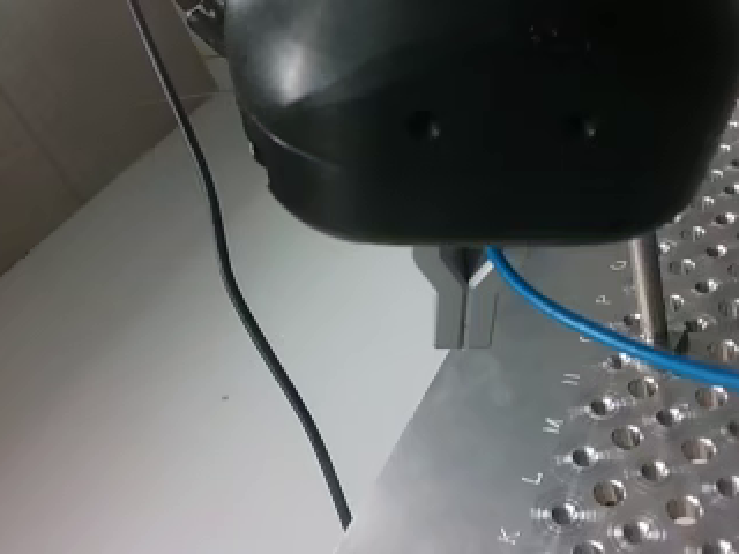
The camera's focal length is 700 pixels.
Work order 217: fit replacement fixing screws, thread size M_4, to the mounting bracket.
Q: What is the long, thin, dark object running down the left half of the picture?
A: A black cable
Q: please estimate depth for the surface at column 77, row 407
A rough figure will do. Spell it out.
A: one hundred fifty-five centimetres
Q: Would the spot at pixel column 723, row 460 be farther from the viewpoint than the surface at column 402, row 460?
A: no
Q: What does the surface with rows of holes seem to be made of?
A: Shiny metal
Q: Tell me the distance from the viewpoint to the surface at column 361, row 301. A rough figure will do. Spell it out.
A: one hundred forty-seven centimetres
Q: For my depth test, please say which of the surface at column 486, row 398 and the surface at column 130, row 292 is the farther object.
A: the surface at column 130, row 292
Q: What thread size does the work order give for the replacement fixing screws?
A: The work order gives the thread size as M_4.
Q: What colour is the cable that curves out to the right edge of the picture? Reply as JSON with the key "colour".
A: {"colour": "blue"}
